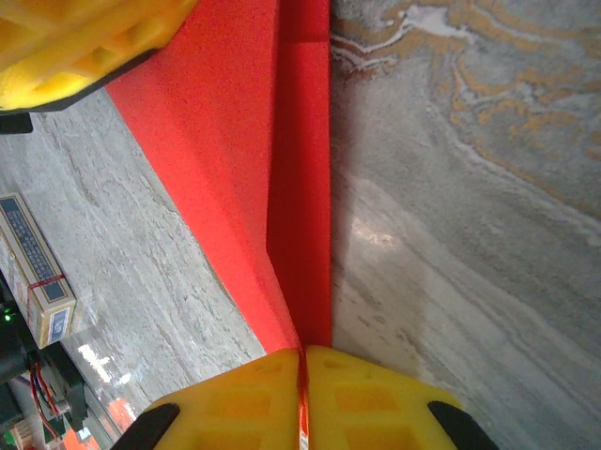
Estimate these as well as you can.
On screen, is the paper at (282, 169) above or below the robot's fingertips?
above
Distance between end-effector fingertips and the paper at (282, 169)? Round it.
2 in
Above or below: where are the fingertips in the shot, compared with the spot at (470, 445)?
above
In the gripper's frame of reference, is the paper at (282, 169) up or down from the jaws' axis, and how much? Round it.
up: 2 in
